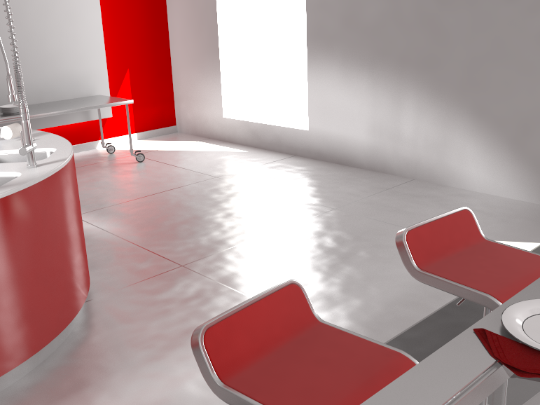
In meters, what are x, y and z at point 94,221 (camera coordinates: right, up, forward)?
(-1.38, -0.15, 4.88)

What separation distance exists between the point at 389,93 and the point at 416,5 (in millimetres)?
805

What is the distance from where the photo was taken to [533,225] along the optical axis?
4.47 metres

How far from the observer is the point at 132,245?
4.36 meters

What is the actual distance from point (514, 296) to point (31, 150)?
7.83 ft

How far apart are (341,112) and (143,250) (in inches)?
107

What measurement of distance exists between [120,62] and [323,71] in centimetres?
272

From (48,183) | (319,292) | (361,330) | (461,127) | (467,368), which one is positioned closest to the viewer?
(467,368)

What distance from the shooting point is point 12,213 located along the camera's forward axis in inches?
104

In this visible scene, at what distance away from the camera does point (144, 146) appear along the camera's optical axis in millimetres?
7496

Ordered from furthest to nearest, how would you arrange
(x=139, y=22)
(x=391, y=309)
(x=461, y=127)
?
(x=139, y=22) → (x=461, y=127) → (x=391, y=309)

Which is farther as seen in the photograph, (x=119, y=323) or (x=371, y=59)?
(x=371, y=59)

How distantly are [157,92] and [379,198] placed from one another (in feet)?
12.7

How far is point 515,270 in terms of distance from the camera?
2.01 metres

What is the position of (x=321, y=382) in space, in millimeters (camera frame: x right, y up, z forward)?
(119, -418, 1461)

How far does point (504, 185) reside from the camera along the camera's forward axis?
16.6ft

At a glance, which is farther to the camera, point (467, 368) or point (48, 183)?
point (48, 183)

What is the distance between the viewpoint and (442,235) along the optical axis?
2163 millimetres

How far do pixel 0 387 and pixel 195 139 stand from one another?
5298 millimetres

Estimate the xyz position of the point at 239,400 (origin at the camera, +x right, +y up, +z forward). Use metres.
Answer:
(-0.07, -0.45, 1.42)

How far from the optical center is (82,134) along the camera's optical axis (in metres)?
7.33

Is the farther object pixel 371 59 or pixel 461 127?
pixel 371 59

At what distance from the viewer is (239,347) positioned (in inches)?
60.9
